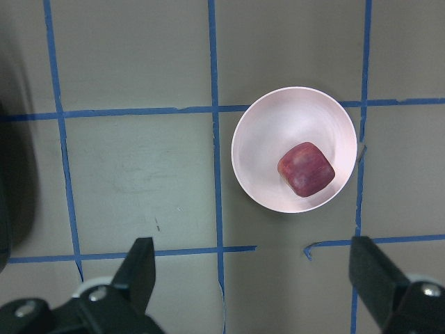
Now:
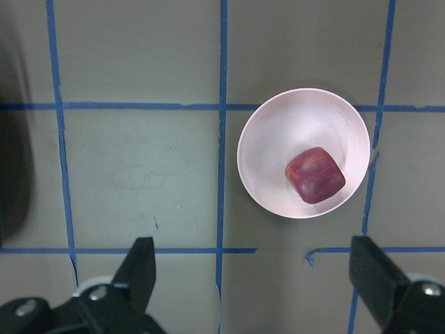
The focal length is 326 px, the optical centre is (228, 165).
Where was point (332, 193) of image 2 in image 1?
[323, 186]
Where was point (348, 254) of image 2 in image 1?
[345, 249]
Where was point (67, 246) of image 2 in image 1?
[72, 253]
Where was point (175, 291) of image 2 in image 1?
[178, 292]
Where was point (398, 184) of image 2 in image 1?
[388, 174]
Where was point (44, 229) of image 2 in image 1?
[48, 237]
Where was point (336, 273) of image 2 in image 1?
[335, 266]
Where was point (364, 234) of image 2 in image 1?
[359, 226]
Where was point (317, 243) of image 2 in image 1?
[314, 236]
